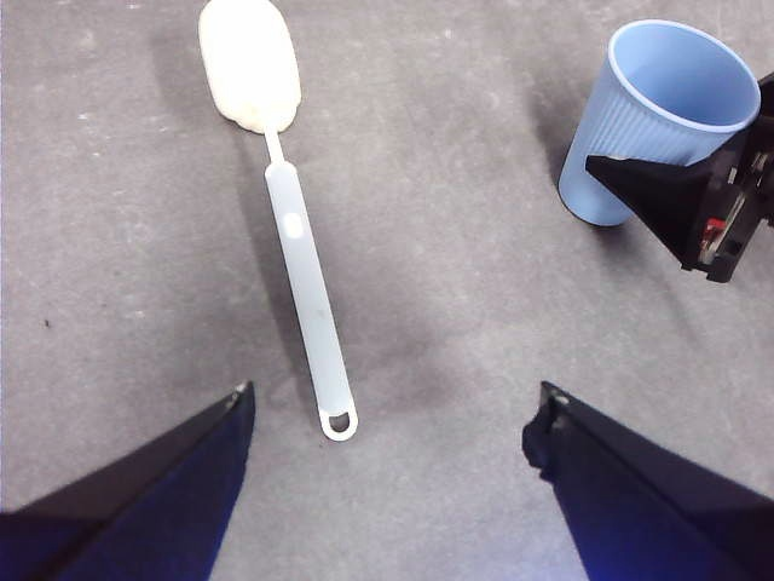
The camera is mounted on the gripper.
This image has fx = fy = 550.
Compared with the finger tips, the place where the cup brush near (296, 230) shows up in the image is higher.
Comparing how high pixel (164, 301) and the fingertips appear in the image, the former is higher.
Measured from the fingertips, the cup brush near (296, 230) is 8.5 in away.
